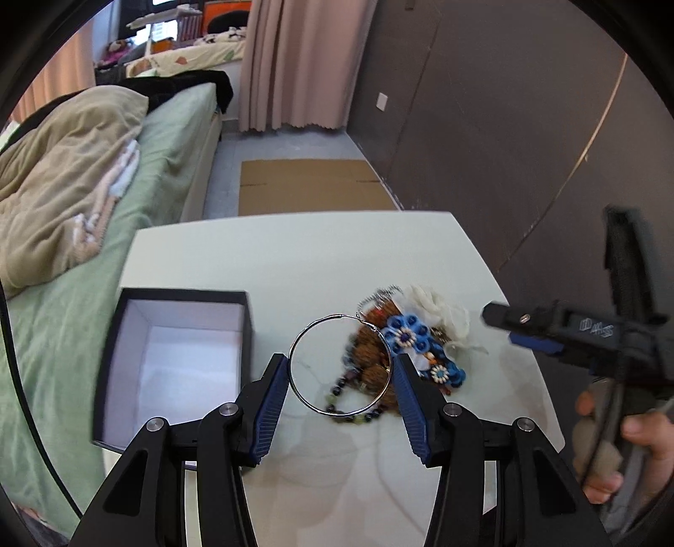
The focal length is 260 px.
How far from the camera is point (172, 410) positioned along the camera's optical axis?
15.4 cm

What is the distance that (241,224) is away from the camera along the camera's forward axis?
277 millimetres

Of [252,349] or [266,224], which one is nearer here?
[252,349]

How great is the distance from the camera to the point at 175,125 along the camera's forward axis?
464 mm

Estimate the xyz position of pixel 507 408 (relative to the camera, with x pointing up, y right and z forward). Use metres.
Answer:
(-0.114, 0.167, 0.198)

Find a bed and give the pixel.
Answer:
(84, 211)

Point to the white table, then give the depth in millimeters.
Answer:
[295, 253], 266 millimeters

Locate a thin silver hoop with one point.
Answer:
(314, 325)

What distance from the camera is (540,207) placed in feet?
1.53

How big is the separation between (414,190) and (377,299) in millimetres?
888

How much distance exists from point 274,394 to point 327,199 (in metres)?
1.05

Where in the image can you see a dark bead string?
[350,417]

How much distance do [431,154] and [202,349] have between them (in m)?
0.97

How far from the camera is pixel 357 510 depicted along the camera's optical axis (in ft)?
0.46

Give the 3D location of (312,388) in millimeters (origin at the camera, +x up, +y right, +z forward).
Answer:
(-75, -21, 192)

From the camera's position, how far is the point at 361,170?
1251mm

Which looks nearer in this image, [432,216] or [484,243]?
[432,216]

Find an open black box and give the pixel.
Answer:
[249,320]

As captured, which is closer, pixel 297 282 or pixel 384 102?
pixel 297 282

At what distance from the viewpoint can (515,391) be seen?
209 mm

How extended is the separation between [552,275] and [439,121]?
0.65 m

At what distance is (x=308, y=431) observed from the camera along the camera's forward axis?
172mm
